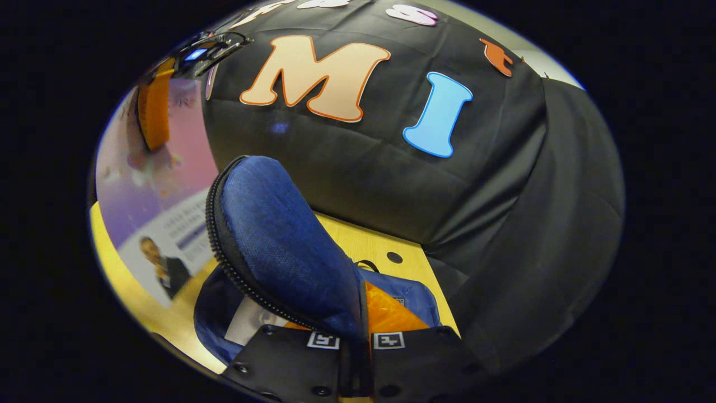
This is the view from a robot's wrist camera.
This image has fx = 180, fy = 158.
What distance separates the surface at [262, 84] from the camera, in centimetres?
33.7 cm

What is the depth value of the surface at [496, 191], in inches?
18.8 in

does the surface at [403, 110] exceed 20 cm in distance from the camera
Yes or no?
yes

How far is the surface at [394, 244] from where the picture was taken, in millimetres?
531 mm

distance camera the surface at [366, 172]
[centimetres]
47.3 cm

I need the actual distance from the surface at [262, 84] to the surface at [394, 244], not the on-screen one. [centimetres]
66.8 cm

